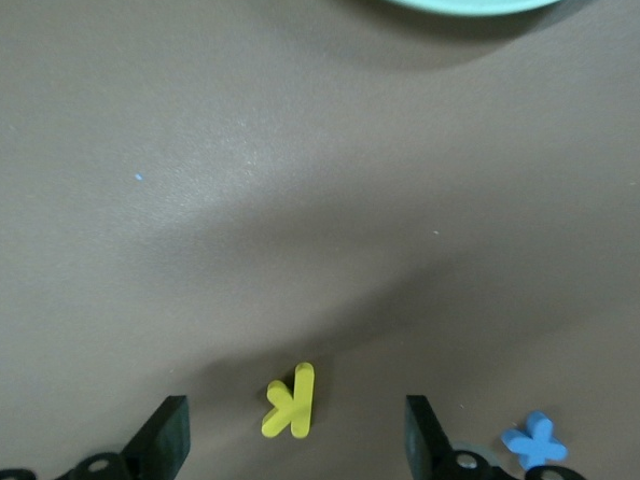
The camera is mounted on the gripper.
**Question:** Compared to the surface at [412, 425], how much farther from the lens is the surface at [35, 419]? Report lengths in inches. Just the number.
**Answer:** 2.1

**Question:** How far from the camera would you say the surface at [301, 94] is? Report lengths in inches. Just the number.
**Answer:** 7.2

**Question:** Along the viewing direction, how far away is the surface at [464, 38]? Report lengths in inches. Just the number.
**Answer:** 7.4

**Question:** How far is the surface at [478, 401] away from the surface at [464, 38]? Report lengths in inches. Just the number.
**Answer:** 6.8

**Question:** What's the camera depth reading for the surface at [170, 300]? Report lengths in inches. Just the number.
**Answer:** 7.4

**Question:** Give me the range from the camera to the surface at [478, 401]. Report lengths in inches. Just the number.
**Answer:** 8.0

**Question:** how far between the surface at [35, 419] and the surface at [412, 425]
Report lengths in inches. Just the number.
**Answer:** 6.7

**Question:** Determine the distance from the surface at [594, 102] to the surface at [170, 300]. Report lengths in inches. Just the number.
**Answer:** 8.5

